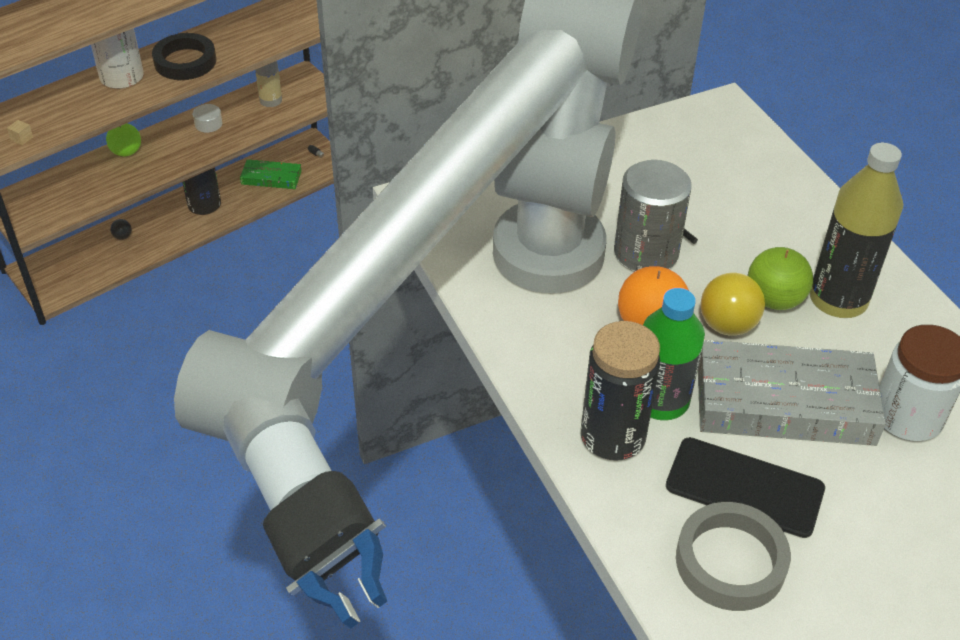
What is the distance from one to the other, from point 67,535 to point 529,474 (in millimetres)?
737

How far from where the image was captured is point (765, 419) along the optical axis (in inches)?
48.07

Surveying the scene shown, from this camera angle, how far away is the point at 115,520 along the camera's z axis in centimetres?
197.2

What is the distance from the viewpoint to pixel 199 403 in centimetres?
112.7

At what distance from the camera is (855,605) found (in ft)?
3.656

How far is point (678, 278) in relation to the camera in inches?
51.24

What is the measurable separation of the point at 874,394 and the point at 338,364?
45.57 inches

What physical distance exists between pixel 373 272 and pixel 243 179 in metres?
1.398

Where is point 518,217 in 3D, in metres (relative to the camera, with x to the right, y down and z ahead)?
(0.042, -0.112, 1.367)

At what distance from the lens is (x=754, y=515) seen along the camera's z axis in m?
1.150

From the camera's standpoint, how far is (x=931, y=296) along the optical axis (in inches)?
54.26

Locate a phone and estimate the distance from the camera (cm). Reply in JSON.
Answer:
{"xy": [746, 484], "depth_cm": 119.2}

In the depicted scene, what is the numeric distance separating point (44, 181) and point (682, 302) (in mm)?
1472

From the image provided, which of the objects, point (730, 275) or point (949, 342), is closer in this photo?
point (949, 342)

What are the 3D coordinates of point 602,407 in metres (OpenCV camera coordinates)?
(0.114, 0.082, 1.162)

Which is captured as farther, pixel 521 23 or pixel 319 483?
pixel 521 23

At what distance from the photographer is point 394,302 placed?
1.811 m

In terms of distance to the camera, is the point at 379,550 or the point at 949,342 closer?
the point at 379,550
